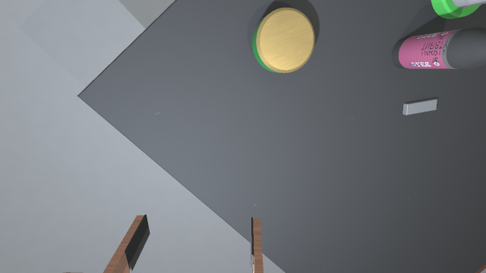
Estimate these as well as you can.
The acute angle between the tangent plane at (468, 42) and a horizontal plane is 69 deg.
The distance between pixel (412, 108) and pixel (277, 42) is 28 centimetres.
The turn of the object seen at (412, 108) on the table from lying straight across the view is 7 deg.
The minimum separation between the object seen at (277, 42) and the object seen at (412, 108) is 21 centimetres.
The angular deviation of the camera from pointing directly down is 19 deg.
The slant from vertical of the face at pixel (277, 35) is 90 deg.
